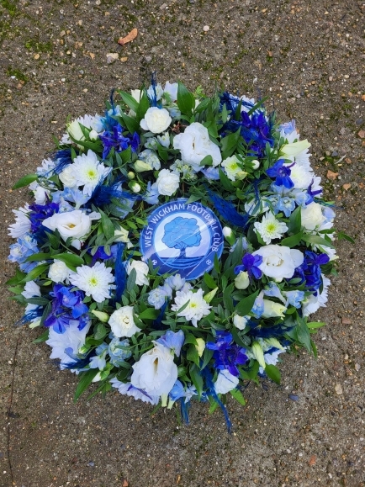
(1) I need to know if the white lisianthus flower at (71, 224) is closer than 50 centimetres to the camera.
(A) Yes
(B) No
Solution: (B) No
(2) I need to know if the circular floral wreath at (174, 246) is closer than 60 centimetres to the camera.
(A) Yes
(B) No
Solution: (B) No
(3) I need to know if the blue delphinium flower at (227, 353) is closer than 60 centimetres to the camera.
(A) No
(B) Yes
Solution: (A) No
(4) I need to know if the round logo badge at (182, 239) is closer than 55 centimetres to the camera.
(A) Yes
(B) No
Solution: (B) No
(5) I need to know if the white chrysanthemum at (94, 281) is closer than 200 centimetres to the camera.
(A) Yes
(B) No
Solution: (A) Yes
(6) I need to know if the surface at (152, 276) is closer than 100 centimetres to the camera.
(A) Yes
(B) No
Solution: (A) Yes
